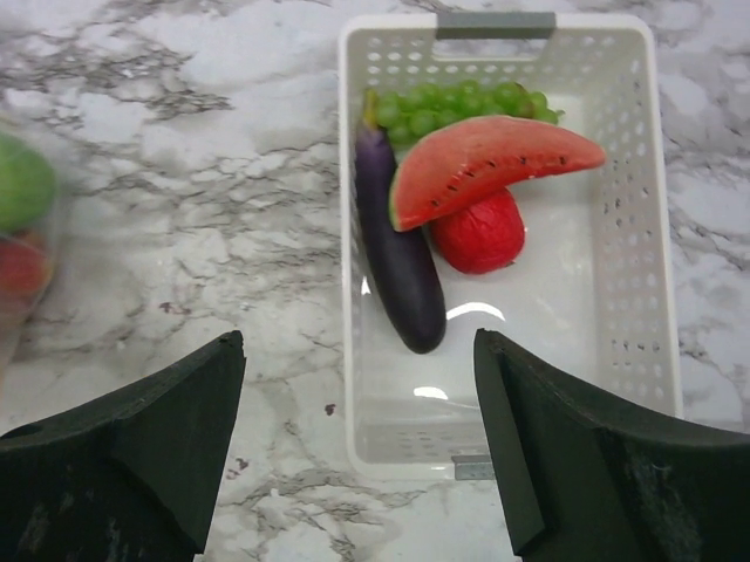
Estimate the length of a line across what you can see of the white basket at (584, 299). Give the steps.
Physical size ≈ 20.7 cm
Edges: (342, 249), (667, 239)
Size in pixels = √((667 - 342)² + (249 - 239)²) = 325 px
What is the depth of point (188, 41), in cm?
37.9
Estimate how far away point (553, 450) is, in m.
0.08
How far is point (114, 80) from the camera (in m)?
0.38
